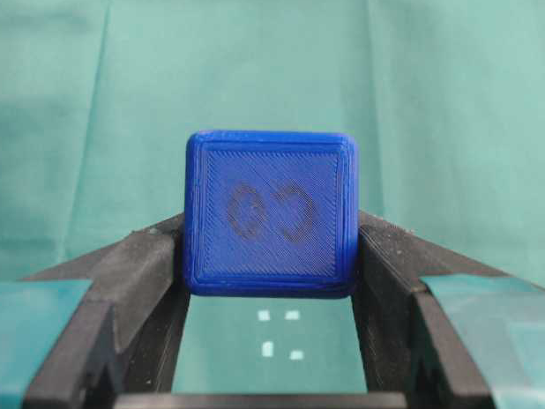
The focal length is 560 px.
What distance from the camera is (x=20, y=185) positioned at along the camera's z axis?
43.1cm

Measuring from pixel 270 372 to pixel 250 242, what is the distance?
266 mm

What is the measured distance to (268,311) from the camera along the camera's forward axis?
397 mm

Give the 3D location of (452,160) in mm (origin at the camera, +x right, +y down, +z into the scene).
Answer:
(143, -35, 447)

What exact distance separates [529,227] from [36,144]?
38.9 centimetres

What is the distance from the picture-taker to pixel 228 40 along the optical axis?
0.49m

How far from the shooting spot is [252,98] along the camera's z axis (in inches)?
18.33

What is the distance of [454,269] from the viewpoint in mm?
113

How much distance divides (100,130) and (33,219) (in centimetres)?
8.8

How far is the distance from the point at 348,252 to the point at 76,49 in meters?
0.42

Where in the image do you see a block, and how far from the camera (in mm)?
(271,216), 137 mm

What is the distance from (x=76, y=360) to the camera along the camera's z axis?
0.09 metres

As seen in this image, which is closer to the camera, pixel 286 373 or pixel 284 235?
pixel 284 235

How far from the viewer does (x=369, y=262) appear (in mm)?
135

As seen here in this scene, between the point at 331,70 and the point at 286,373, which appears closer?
the point at 286,373

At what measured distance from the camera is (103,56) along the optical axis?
480mm

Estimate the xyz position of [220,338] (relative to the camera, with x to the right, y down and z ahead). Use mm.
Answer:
(-36, 93, 389)

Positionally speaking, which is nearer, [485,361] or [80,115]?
[485,361]
